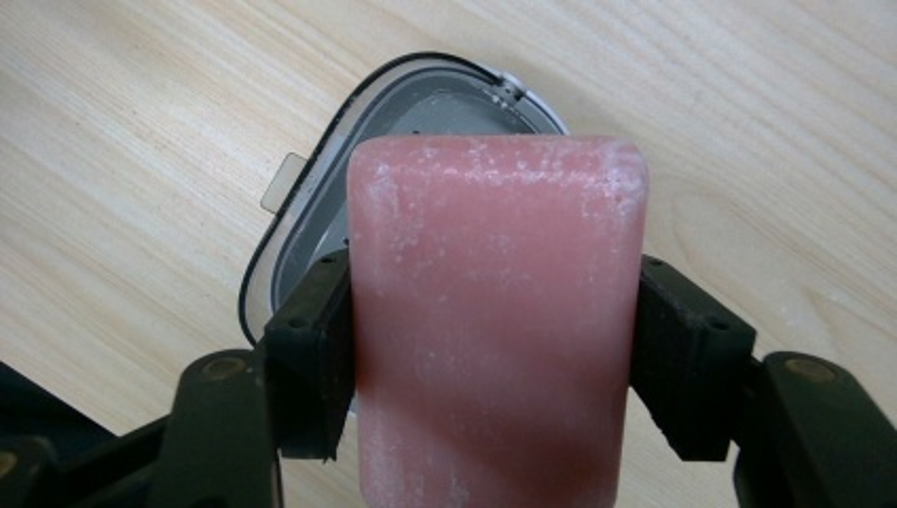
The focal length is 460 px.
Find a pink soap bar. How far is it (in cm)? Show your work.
Pixel: (496, 219)
Edges: (356, 321), (631, 321)
Apparent size = 631 - 356 = 275 px
True size: about 4.7 cm
Depth = focal length * true size / apparent size = 460 * 4.7 / 275 = 7.9 cm
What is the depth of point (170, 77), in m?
0.203
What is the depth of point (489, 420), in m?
0.079
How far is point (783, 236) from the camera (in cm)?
19.1
